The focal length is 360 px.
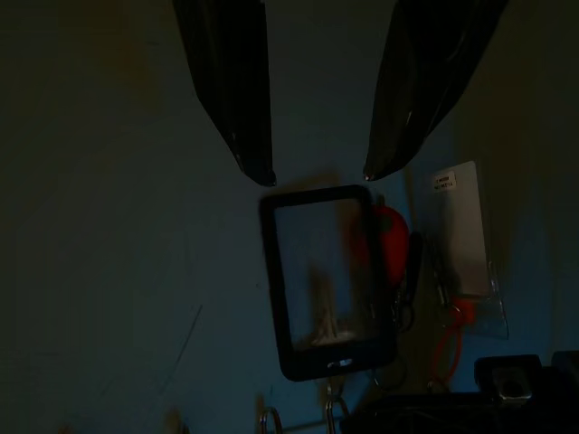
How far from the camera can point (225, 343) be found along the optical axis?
189mm

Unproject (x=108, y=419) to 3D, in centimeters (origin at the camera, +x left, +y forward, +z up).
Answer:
(8.1, 15.8, -8.9)

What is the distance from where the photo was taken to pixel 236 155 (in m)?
0.090

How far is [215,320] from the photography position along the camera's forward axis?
0.189 metres

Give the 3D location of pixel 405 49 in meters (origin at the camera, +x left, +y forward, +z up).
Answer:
(-0.024, 0.073, 0.036)

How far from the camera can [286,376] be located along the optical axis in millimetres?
195

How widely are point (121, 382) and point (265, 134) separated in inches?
5.55

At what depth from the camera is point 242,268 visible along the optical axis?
0.199m

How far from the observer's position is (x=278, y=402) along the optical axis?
0.192m

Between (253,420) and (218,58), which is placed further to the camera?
(253,420)

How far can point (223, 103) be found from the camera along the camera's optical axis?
2.95 inches

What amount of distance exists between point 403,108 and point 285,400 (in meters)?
0.169

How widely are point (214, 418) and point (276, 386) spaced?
35 millimetres

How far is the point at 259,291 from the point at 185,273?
0.041m

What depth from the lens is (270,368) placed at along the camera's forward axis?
0.635 ft

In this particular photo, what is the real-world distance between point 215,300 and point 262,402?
2.36 inches

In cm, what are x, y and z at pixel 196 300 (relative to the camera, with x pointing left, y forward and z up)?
(4.9, 18.7, -4.1)

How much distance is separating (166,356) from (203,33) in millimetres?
156

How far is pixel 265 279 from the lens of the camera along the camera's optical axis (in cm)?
20.1
